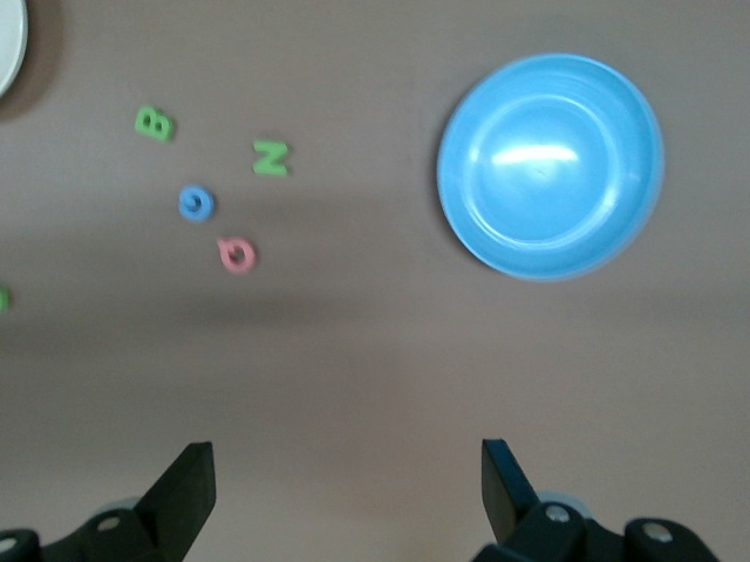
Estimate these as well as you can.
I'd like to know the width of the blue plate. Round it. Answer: ~8 in.
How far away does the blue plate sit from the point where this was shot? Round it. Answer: ~17 in.
